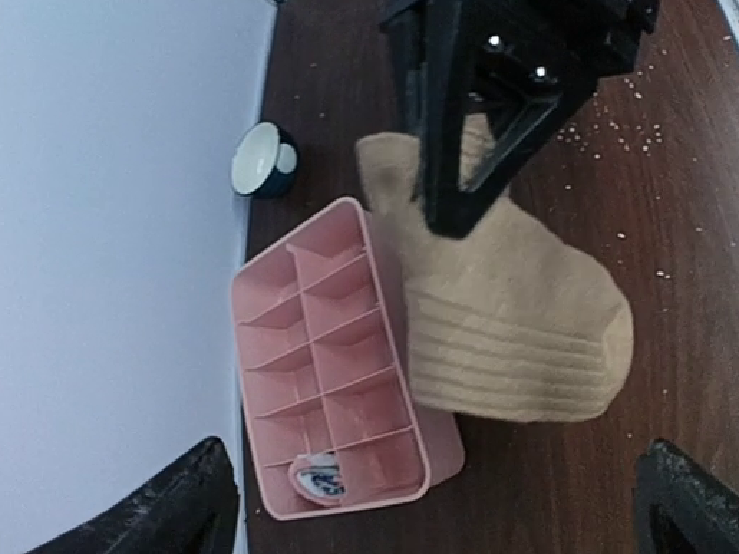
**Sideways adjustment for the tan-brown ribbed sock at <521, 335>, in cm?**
3.0 cm right

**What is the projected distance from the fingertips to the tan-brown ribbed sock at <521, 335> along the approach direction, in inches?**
2.9 in

